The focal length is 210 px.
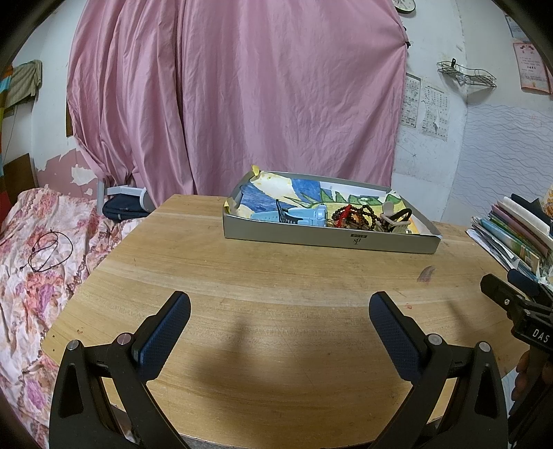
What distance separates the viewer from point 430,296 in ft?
0.684

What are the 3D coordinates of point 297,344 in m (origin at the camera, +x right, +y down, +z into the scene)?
(0.017, 0.093, 0.160)

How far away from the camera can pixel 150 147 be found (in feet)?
2.125

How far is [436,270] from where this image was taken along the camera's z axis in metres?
0.255

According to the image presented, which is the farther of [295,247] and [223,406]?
[295,247]

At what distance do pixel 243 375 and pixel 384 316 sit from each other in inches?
4.38

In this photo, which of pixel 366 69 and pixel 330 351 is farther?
pixel 366 69

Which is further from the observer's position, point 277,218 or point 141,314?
point 277,218

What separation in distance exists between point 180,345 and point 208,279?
0.277 ft

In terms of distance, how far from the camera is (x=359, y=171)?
87.8 cm

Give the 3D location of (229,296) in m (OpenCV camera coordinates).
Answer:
(-0.048, 0.062, 0.200)

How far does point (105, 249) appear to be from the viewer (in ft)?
1.900

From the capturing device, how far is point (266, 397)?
11.8cm

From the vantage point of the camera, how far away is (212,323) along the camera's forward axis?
17.1cm

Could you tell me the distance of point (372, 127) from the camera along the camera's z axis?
30.17 inches

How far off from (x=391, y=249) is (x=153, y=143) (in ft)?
2.708

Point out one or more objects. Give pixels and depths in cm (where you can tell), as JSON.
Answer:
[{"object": "floral cover", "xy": [38, 263]}, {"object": "red cord", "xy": [344, 215]}, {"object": "round wooden table", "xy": [259, 311], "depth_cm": 18.8}, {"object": "pink curtain", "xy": [235, 93], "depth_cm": 75.6}, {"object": "light blue watch", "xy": [304, 216]}, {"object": "small beige basket clip", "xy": [394, 225], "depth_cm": 29.8}]

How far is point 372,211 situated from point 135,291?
1.123 feet
